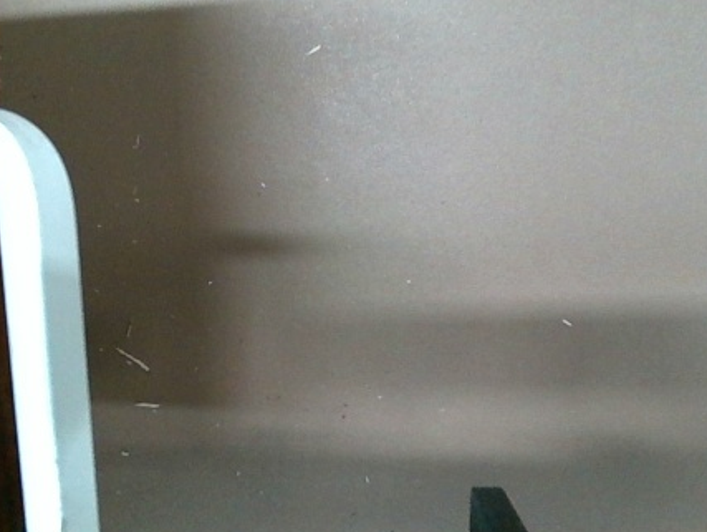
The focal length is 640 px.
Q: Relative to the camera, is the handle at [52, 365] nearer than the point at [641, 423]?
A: yes
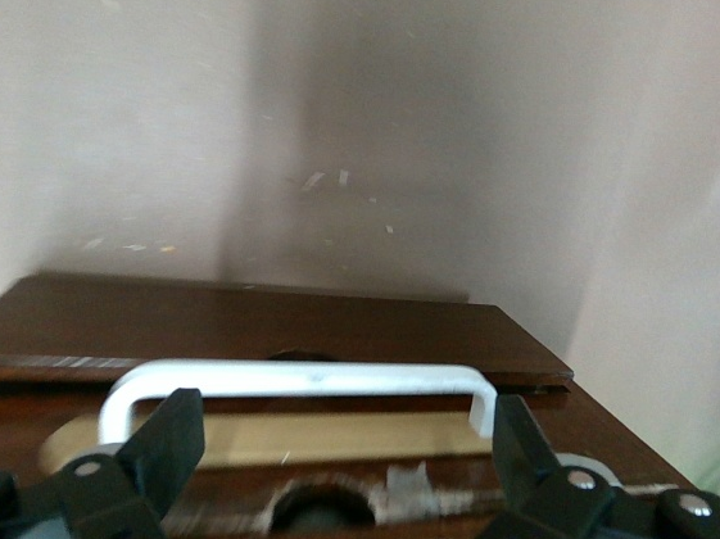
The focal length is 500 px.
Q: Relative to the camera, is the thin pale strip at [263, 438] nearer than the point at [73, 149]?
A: yes
